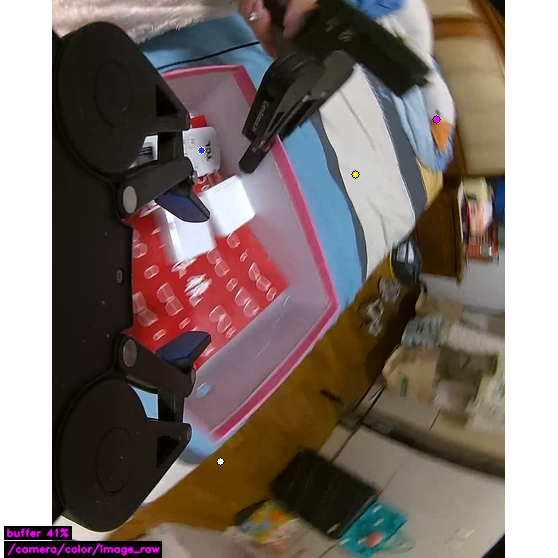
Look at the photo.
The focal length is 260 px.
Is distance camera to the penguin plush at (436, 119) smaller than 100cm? Yes.
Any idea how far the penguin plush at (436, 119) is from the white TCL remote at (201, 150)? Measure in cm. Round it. 77
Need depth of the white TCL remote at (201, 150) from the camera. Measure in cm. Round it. 25
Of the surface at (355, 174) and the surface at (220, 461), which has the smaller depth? surface at (355, 174)
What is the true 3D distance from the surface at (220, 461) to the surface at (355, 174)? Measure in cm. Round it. 117
